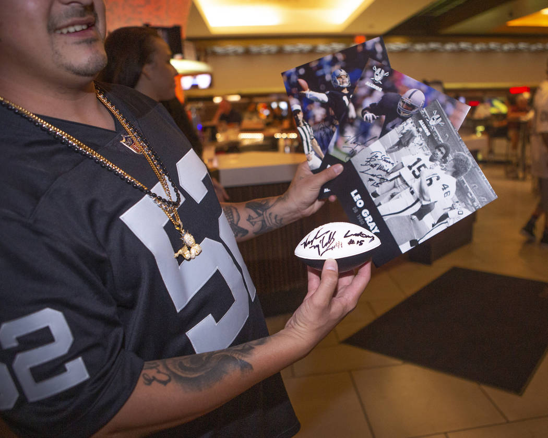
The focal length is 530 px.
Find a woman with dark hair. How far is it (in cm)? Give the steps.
Position in the image: (150, 76)
Opposite edges: (117, 30), (227, 198)
Size in the image = √((227 − 117)² + (198 − 30)²) = 201 px
Physical size ≈ 71.4 cm
Depth = focal length × physical size / size in the image = 530 × 71.4 / 201 = 188.3 cm
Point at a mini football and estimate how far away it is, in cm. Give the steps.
Position in the image: (337, 246)
Opposite edges: (295, 249), (379, 241)
Size in the image = √((379 − 295)² + (249 − 241)²) = 84 px
Physical size ≈ 14.8 cm
Depth = focal length × physical size / size in the image = 530 × 14.8 / 84 = 93.4 cm
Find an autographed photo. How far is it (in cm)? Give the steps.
Position in the image: (413, 183)
Opposite edges: (353, 222), (465, 145)
Size in the image = √((465 − 353)² + (222 − 145)²) = 136 px
Physical size ≈ 24.9 cm
Depth = focal length × physical size / size in the image = 530 × 24.9 / 136 = 97.0 cm
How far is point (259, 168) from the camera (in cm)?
234.3
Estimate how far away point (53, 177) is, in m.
0.726
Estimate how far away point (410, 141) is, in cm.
96.4
